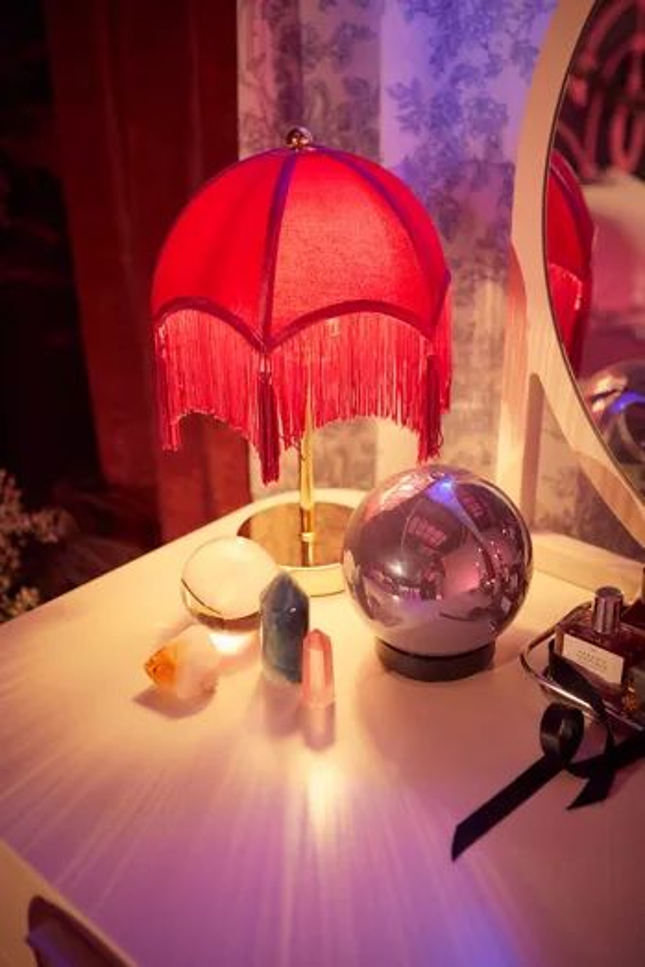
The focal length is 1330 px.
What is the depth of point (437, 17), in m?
1.182
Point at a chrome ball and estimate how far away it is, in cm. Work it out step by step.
Location: (437, 561)
Edge pixels: (400, 474), (474, 648)
Apparent size = √((474 - 400)² + (648 - 474)²) = 189 px
Real size ≈ 14.7 cm
Depth = focal length × real size / apparent size = 1330 × 14.7 / 189 = 103.4 cm
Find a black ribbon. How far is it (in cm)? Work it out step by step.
Location: (559, 757)
Edge pixels: (455, 858), (605, 709)
Apparent size = √((605 - 455)² + (858 - 709)²) = 211 px
Real size ≈ 15.4 cm
Depth = focal length × real size / apparent size = 1330 × 15.4 / 211 = 97.1 cm
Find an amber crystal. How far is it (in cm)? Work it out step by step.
Location: (185, 664)
Edge pixels: (158, 685), (213, 646)
Apparent size = √((213 - 158)² + (685 - 646)²) = 67 px
Real size ≈ 5.4 cm
Depth = focal length × real size / apparent size = 1330 × 5.4 / 67 = 107.2 cm
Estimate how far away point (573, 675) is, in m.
1.011
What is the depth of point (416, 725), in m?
1.032
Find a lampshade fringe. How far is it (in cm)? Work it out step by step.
Location: (300, 370)
Edge pixels: (159, 378), (448, 378)
Apparent size = 448 - 159 = 289 px
Real size ≈ 23.9 cm
Depth = focal length × real size / apparent size = 1330 × 23.9 / 289 = 110.0 cm
